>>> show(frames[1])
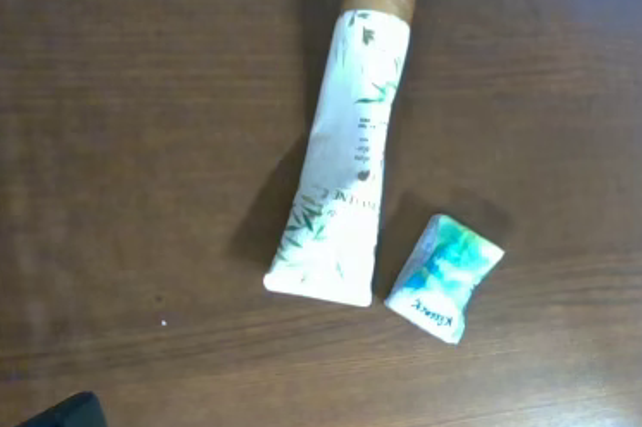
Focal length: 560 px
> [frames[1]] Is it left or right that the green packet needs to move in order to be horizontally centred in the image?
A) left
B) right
A
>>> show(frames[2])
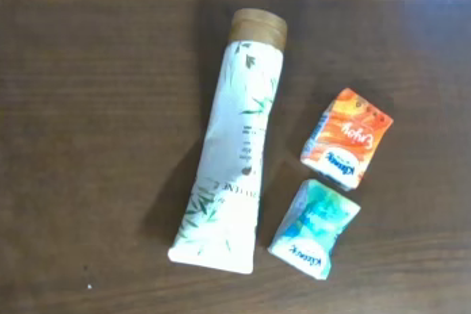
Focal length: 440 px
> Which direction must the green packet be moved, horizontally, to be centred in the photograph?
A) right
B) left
B
